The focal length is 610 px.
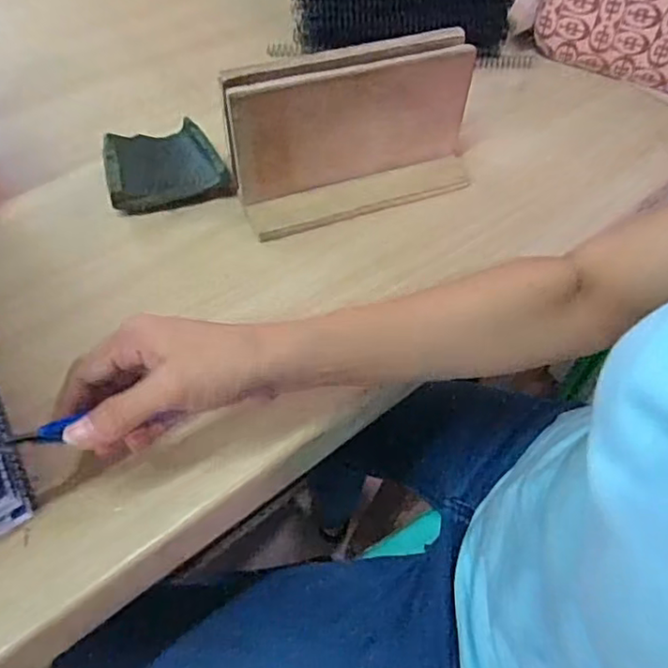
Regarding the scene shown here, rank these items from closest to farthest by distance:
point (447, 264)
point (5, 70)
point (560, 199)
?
1. point (447, 264)
2. point (560, 199)
3. point (5, 70)

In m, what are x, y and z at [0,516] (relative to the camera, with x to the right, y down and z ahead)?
(-0.186, 0.103, 0.351)

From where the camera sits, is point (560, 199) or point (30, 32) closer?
point (560, 199)

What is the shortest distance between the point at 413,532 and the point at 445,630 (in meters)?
0.172

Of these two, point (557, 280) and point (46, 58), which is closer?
point (557, 280)

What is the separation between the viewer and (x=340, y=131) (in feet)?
1.566

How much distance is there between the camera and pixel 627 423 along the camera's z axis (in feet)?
0.830

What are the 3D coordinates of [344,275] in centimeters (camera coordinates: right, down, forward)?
(0.9, -4.6, 47.6)

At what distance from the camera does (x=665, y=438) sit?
0.235 m

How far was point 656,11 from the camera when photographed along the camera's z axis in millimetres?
594

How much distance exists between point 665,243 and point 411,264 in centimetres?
20.3

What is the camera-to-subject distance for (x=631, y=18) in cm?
60.7

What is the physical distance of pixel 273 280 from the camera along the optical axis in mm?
475

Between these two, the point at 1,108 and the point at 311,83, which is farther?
the point at 1,108

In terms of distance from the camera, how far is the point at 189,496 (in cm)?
37.9

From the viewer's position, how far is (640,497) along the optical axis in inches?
9.23

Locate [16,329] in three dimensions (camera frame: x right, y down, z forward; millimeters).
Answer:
(-219, -3, 434)

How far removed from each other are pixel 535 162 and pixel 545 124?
2.55 inches

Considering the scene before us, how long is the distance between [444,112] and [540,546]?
348mm

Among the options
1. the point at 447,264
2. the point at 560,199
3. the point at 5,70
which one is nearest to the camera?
the point at 447,264

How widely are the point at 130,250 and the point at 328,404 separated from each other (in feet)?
0.674

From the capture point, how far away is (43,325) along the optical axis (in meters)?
0.439

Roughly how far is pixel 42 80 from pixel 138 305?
0.296 meters
